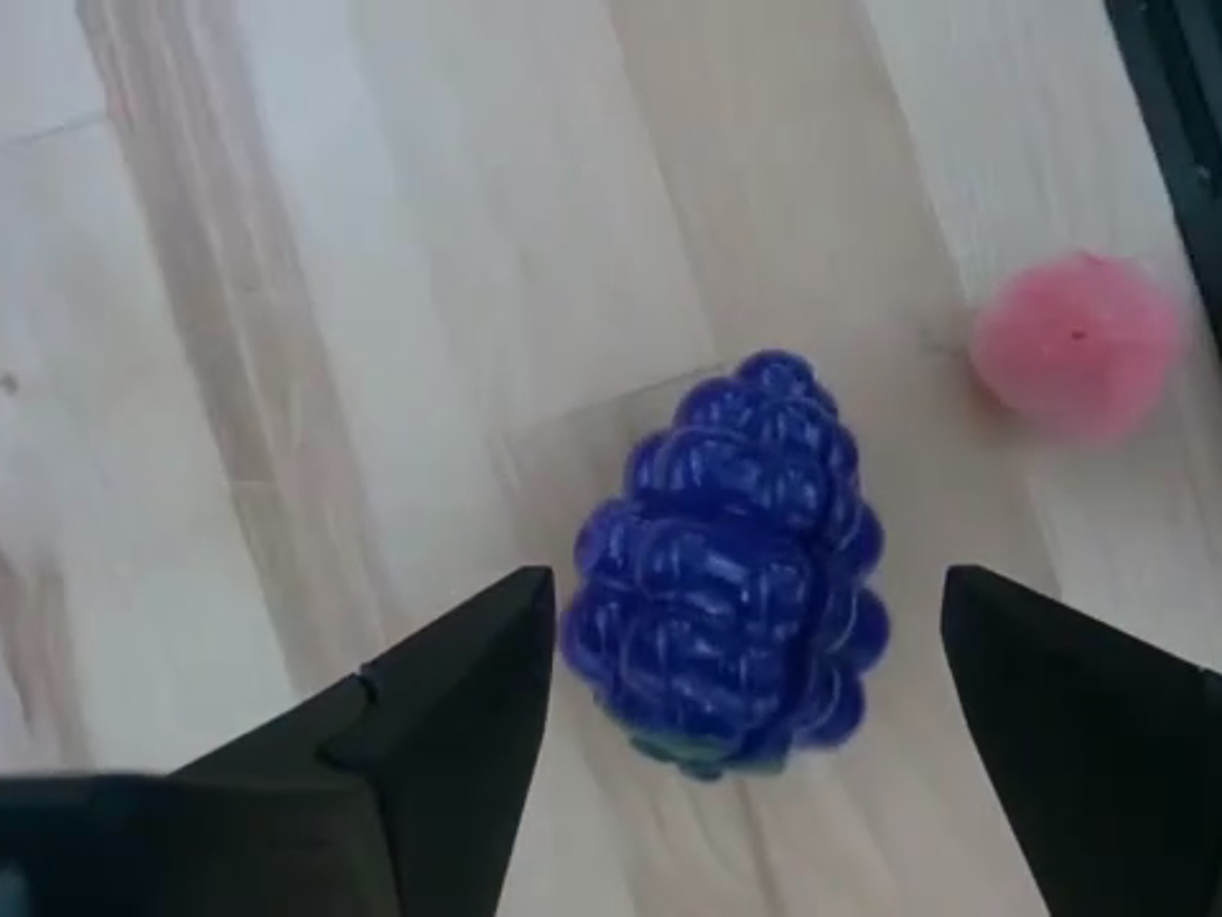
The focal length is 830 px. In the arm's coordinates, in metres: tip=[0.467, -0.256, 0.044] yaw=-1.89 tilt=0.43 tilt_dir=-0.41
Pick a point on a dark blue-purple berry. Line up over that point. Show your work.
Dark blue-purple berry: at (739, 561)
Spot straight below the gripper: (757, 610)
Offset right in the image ≈ -0.002 m
Offset up in the image ≈ 0.007 m
Image right, in the arm's axes = (cos(yaw), sin(yaw)) = (cos(-1.89), sin(-1.89)) = (-0.314, -0.949)
Image up, in the arm's axes = (-sin(yaw), cos(yaw)) = (0.949, -0.314)
Move = offset right * image right + offset up * image up = -0.002 * (-0.314, -0.949) + 0.007 * (0.949, -0.314) = (0.007, 0.000) m
Target = tip + move = (0.467, -0.256) + (0.007, 0.000) = (0.474, -0.256) m
Distance to move = sqrt(0.007^2 + 0.000^2) = 0.007 m
Lined up to begin with (within 0.02 m)? 0.007 < 0.02, so yes
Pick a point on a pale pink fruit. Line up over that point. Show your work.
Pale pink fruit: at (1075, 337)
Spot straight below the gripper: (757, 610)
Offset right in the image ≈ 0.053 m
Offset up in the image ≈ 0.041 m
Image right, in the arm's axes = (cos(yaw), sin(yaw)) = (cos(-1.89), sin(-1.89)) = (-0.314, -0.949)
Image up, in the arm's axes = (-sin(yaw), cos(yaw)) = (0.949, -0.314)
Move = offset right * image right + offset up * image up = 0.053 * (-0.314, -0.949) + 0.041 * (0.949, -0.314) = (0.022, -0.063) m
Target = tip + move = (0.467, -0.256) + (0.022, -0.063) = (0.489, -0.319) m
Distance to move = sqrt(0.022^2 + (-0.063)^2) = 0.067 m
Lined up to begin with (within 0.02 m)? 0.067 >= 0.02, so no
